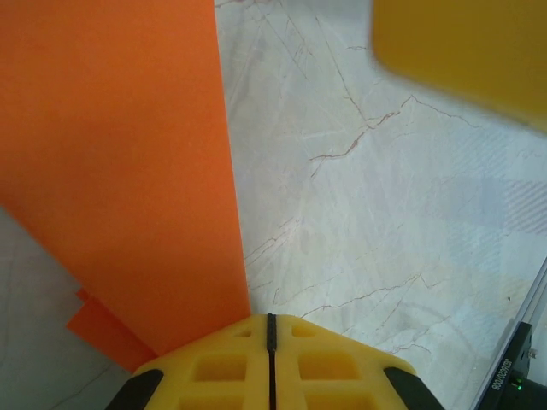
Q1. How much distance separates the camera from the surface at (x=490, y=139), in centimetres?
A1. 21.9 cm

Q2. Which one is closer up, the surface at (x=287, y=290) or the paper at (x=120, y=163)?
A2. the paper at (x=120, y=163)

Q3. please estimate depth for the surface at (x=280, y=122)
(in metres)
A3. 0.091 m

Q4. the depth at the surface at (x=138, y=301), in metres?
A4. 0.068 m

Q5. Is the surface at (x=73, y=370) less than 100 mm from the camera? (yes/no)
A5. yes

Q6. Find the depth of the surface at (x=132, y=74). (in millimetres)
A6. 62 mm

